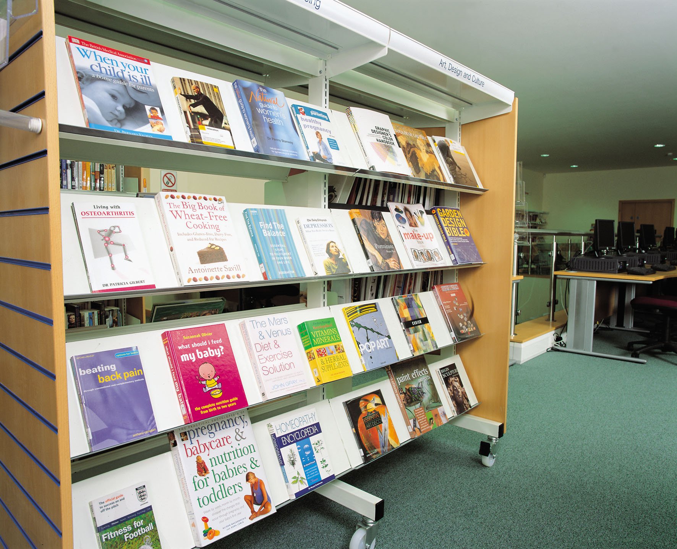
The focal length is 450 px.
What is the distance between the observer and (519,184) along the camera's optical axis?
4281mm

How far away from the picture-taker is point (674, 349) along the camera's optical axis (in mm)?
4371

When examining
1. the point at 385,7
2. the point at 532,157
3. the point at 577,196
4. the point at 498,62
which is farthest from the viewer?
the point at 577,196

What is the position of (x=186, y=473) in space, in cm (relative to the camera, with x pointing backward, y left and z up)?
(-133, 45, -59)

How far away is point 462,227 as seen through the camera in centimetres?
253

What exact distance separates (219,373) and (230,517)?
0.43 metres

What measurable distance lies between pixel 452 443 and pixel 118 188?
336 centimetres

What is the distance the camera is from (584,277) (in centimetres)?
454

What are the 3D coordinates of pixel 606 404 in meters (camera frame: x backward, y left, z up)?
(-3.21, -1.91, -0.93)

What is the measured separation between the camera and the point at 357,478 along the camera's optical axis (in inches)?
86.8

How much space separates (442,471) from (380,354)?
85 centimetres

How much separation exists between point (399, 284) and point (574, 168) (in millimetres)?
11207

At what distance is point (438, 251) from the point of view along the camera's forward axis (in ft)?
7.45

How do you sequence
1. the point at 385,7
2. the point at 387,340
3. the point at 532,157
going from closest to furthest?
the point at 387,340 → the point at 385,7 → the point at 532,157

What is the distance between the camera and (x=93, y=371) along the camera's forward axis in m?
1.17

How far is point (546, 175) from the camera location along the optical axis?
12.7 meters

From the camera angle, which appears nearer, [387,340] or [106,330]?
[106,330]

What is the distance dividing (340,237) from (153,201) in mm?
761

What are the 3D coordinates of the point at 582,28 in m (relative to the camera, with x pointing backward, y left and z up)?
(-3.83, -2.08, 2.10)

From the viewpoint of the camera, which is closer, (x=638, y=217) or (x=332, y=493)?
(x=332, y=493)

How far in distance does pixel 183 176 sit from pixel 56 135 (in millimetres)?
4324

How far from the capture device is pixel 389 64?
1922 mm

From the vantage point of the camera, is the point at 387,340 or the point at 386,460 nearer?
the point at 387,340
